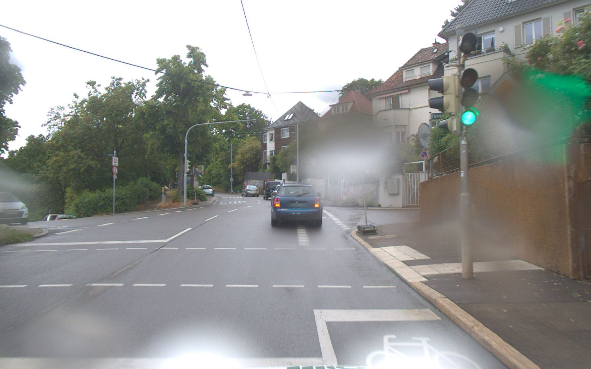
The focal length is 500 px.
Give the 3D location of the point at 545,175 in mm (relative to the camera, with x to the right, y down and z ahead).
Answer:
(3974, -89, 8067)

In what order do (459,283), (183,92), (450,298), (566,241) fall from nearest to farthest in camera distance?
(450,298), (459,283), (566,241), (183,92)

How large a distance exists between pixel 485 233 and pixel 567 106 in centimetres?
309

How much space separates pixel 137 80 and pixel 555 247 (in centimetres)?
3692

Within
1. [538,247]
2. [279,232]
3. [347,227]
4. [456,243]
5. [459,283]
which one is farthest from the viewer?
[347,227]

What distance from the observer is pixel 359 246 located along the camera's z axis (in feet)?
38.4

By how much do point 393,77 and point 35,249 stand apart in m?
44.5

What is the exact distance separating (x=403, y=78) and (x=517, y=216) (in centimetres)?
4228

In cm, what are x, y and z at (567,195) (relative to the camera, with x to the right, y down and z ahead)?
(402, 20, 750)

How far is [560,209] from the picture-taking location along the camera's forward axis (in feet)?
25.3

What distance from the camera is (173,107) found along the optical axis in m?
39.5

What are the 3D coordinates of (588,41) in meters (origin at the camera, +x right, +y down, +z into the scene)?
(4.14, -1.92, 7.15)

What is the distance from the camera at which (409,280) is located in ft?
25.7

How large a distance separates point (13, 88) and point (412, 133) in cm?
3902

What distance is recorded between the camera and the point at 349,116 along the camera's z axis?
74.5 m

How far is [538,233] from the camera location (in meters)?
8.35

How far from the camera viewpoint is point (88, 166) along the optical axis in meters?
35.8

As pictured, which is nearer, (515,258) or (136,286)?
(136,286)

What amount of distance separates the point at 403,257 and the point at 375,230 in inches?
174

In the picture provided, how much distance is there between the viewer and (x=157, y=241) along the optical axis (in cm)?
1251

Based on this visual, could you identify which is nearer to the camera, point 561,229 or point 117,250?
point 561,229

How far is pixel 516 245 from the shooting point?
30.1 ft
